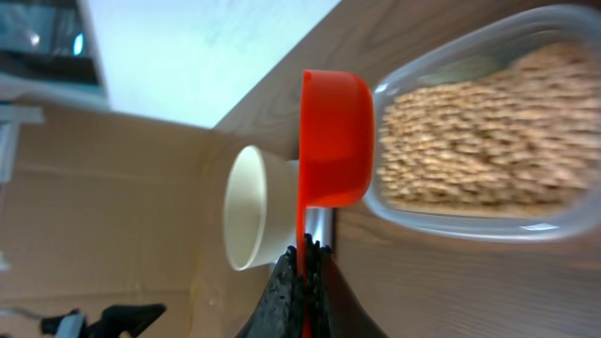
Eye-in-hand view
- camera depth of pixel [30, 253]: 0.917 meters
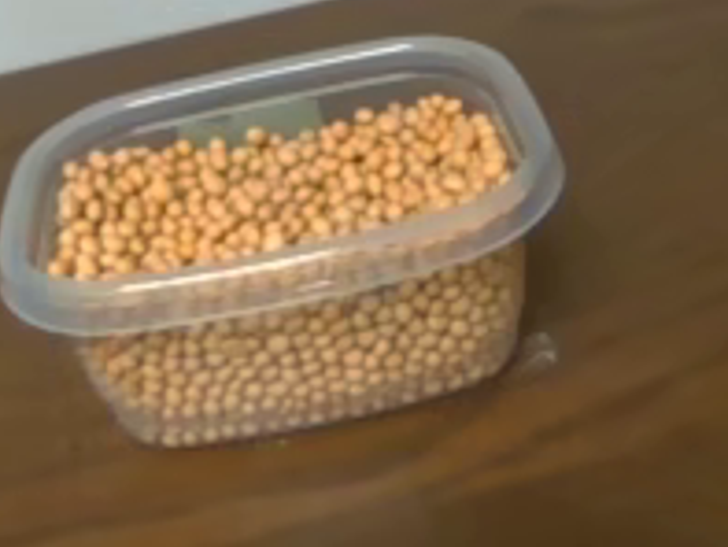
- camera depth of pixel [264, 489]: 0.345 meters
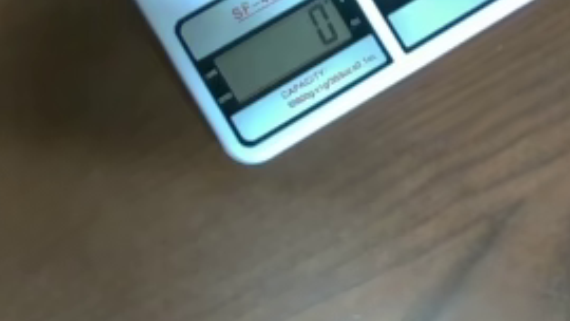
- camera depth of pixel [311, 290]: 0.267 meters
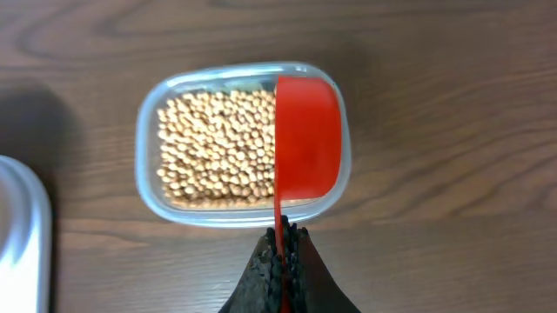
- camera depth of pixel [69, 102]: 0.311 meters
